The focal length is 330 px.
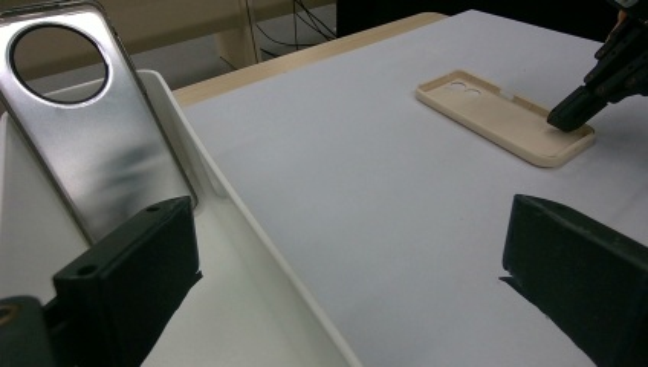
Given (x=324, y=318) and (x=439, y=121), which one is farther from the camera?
(x=439, y=121)

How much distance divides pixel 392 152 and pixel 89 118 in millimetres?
247

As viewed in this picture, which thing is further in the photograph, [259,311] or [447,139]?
[447,139]

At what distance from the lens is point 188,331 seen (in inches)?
7.83

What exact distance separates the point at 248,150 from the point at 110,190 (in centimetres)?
12.6

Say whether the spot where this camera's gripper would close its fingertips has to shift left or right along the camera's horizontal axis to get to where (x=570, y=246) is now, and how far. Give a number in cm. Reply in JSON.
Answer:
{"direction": "right", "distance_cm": 4.4}

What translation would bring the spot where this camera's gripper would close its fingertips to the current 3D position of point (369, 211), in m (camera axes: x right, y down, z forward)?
(0.027, 0.015, 0.151)

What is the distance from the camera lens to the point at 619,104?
1.177 feet

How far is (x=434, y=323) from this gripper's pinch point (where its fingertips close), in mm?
127

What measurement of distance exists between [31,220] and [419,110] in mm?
341

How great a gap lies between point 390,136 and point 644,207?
210 mm

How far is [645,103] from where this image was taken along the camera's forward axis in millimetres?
358

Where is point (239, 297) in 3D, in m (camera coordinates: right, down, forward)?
(-0.054, 0.073, 0.213)

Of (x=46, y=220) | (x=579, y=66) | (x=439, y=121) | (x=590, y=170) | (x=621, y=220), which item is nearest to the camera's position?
(x=46, y=220)

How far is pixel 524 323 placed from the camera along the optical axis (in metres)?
0.196

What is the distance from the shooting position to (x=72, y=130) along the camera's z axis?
8.89 inches

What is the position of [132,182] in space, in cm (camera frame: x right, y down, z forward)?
(-14.2, -0.1, 24.4)

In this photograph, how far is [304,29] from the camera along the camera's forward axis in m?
2.027

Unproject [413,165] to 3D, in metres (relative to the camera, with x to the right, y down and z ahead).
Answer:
(0.082, -0.016, 0.303)

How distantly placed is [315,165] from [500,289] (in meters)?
0.176

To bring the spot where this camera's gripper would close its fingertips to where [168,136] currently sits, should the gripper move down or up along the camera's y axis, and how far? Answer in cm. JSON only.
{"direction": "up", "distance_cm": 4.5}

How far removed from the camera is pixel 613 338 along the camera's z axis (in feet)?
0.204

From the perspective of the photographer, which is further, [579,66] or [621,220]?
[579,66]

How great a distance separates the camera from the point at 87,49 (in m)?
1.352

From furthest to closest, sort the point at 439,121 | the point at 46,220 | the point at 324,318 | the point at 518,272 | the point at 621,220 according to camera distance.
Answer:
1. the point at 439,121
2. the point at 621,220
3. the point at 46,220
4. the point at 324,318
5. the point at 518,272

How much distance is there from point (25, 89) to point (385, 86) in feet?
1.121

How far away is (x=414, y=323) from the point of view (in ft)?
0.651
